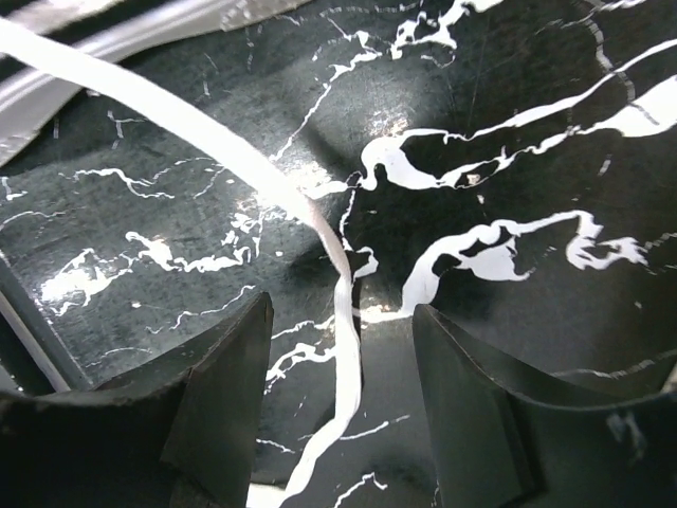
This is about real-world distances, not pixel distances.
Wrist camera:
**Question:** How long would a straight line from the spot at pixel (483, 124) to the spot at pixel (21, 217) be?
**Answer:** Roughly 19.0 cm.

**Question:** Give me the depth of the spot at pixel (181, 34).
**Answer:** Roughly 12.8 cm.

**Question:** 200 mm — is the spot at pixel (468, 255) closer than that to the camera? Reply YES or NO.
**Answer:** YES.

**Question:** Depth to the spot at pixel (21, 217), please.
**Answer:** Roughly 17.6 cm.

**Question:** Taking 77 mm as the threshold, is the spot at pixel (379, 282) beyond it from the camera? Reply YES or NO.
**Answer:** YES.

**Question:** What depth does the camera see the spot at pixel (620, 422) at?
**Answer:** Roughly 4.3 cm.

